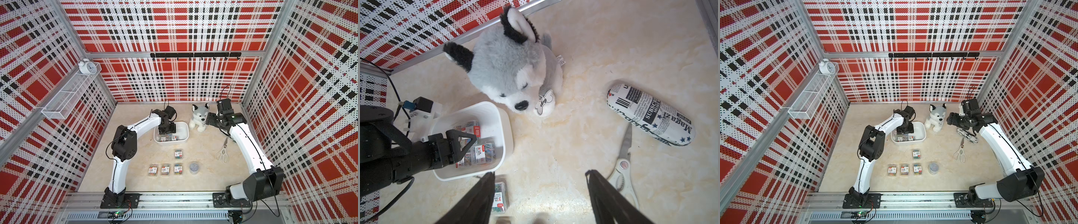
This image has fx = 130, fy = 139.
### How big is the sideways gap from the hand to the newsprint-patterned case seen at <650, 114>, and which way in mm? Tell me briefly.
From here, 214mm to the right.

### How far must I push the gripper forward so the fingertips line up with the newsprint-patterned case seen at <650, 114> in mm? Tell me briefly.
Roughly 156mm ahead of the tips.

